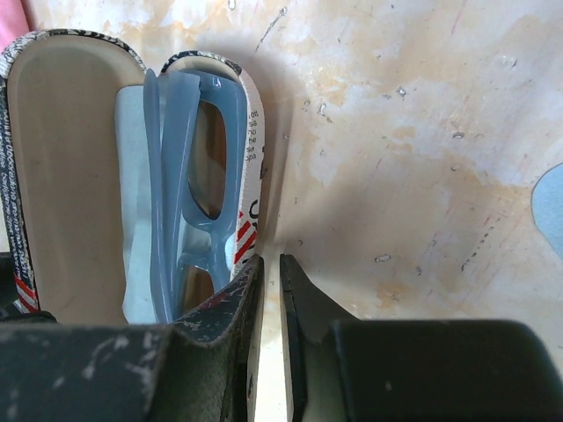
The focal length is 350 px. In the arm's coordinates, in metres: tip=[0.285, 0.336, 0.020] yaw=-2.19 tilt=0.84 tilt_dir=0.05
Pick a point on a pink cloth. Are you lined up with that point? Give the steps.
Pink cloth: pixel (14, 26)
Spot straight below the gripper: (280, 256)
Offset right in the picture ≈ -0.187 m
Offset up in the picture ≈ 0.115 m
Picture right, in the arm's axes = (cos(yaw), sin(yaw)) = (cos(-2.19), sin(-2.19)) = (-0.580, -0.814)
Picture up, in the arm's axes = (-sin(yaw), cos(yaw)) = (0.814, -0.580)
Move = offset right * picture right + offset up * picture up = -0.187 * (-0.580, -0.814) + 0.115 * (0.814, -0.580) = (0.202, 0.086) m
Goal = tip + move = (0.285, 0.336) + (0.202, 0.086) = (0.487, 0.422) m
Distance to move = sqrt(0.202^2 + 0.086^2) = 0.220 m
Lined up (within 0.02 m)? 0.220 >= 0.02, so no
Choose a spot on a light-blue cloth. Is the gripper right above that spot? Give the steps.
Light-blue cloth: pixel (548, 191)
Spot straight below the gripper: (280, 256)
Offset right in the picture ≈ 0.091 m
Offset up in the picture ≈ 0.040 m
Picture right, in the arm's axes = (cos(yaw), sin(yaw)) = (cos(-2.19), sin(-2.19)) = (-0.580, -0.814)
Picture up, in the arm's axes = (-sin(yaw), cos(yaw)) = (0.814, -0.580)
Move = offset right * picture right + offset up * picture up = 0.091 * (-0.580, -0.814) + 0.040 * (0.814, -0.580) = (-0.020, -0.097) m
Goal = tip + move = (0.285, 0.336) + (-0.020, -0.097) = (0.265, 0.239) m
Distance to move = sqrt((-0.020)^2 + (-0.097)^2) = 0.099 m
Lined up (within 0.02 m)? 0.099 >= 0.02, so no
